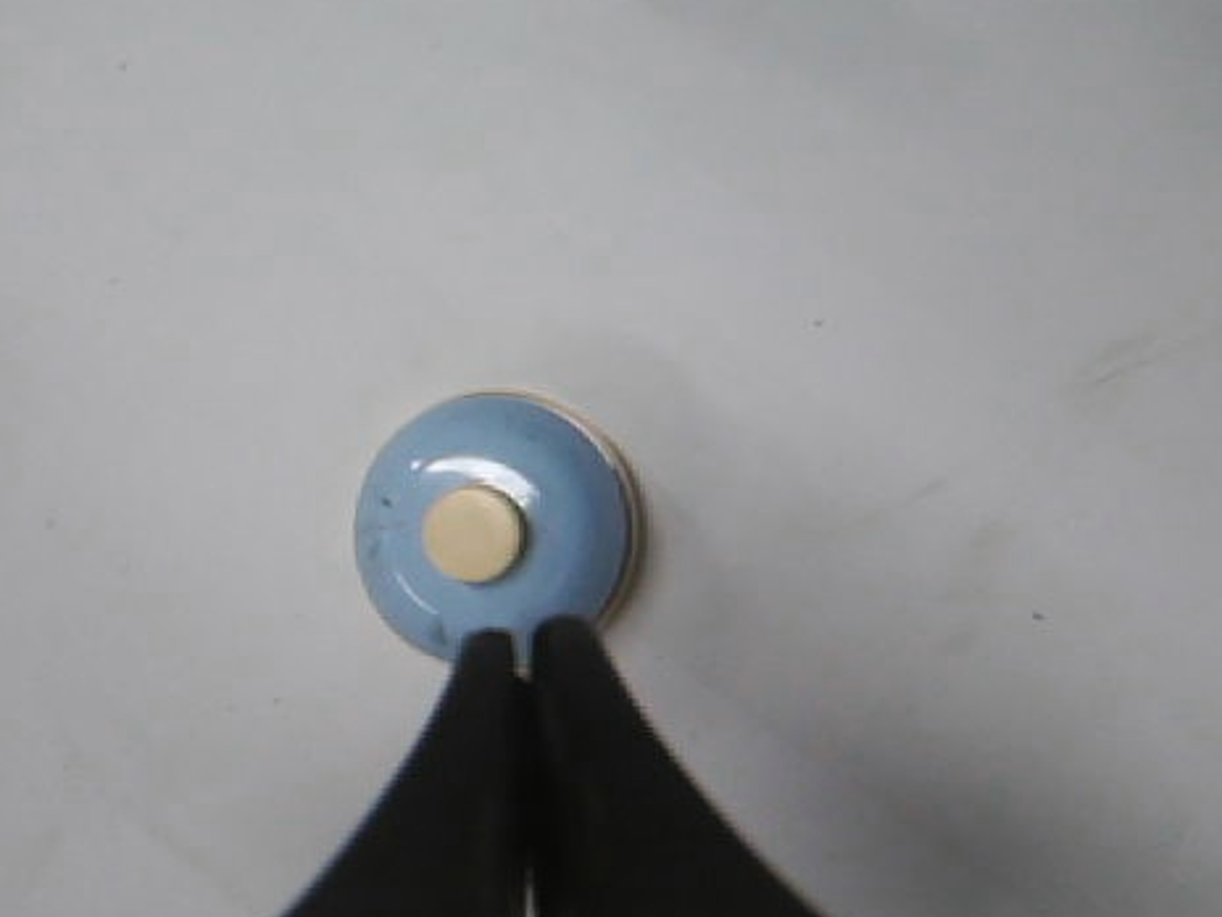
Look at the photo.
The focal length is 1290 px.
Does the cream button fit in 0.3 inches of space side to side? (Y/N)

N.

